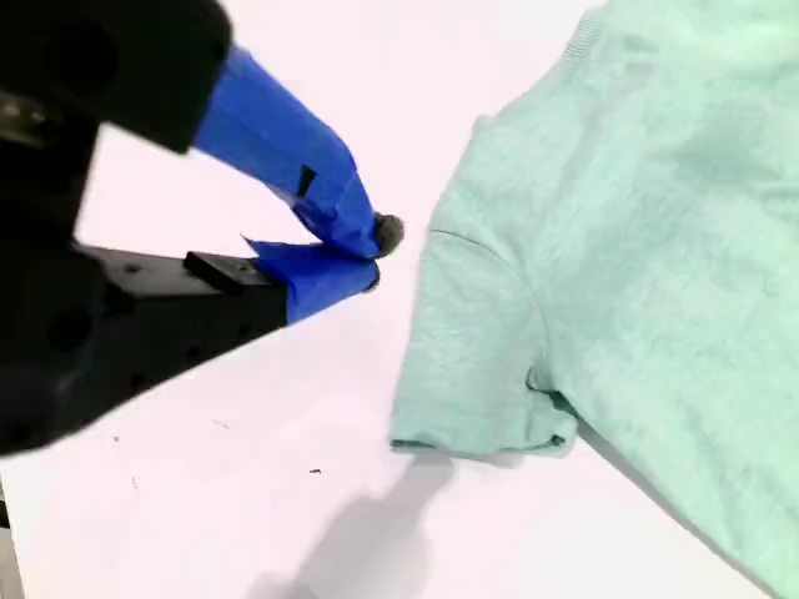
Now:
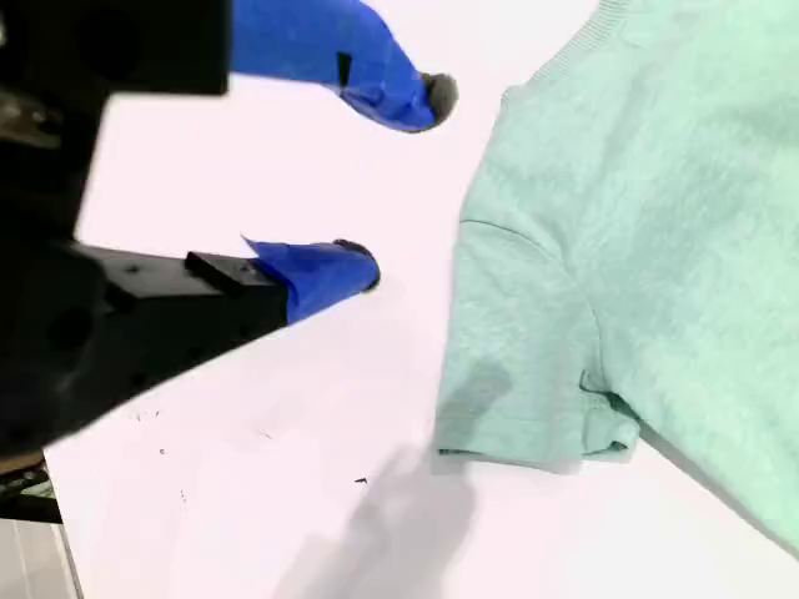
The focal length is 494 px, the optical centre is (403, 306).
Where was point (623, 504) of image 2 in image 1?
[560, 497]
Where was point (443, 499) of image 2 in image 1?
[394, 490]
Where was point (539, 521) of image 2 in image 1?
[483, 511]
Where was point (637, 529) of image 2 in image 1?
[571, 520]
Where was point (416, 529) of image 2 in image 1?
[365, 519]
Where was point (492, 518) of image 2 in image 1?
[439, 508]
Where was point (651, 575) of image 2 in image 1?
[580, 562]
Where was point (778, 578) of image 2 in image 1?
[689, 562]
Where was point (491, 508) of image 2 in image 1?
[438, 499]
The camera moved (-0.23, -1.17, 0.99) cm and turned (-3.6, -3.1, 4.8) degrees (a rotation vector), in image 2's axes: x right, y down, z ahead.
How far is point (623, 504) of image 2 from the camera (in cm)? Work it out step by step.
In image 1: (560, 497)
Lens distortion: small
Without the rotation = (560, 497) rotated by (3.6, 3.1, -4.8) degrees = (600, 451)
Shift in y = 451 - 504 = -53 px
Pixels from centre = 451 - 306 = 145 px
Depth = (focal length * move down - pixels from centre * move ahead) / shift = (494 * (-1.17) - 145 * 0.99) / (-53) = (-577.98 - 143.55) / (-53) = -721.53 / (-53) = 13.6 cm
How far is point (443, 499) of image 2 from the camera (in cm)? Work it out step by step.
In image 1: (394, 490)
Lens distortion: small
Without the rotation = (394, 490) rotated by (3.6, 3.1, -4.8) degrees = (434, 455)
Shift in y = 455 - 499 = -44 px
Pixels from centre = 455 - 306 = 149 px
Depth = (focal length * move down - pixels from centre * move ahead) / shift = (494 * (-1.17) - 149 * 0.99) / (-44) = (-577.98 - 147.51) / (-44) = -725.49 / (-44) = 16.5 cm
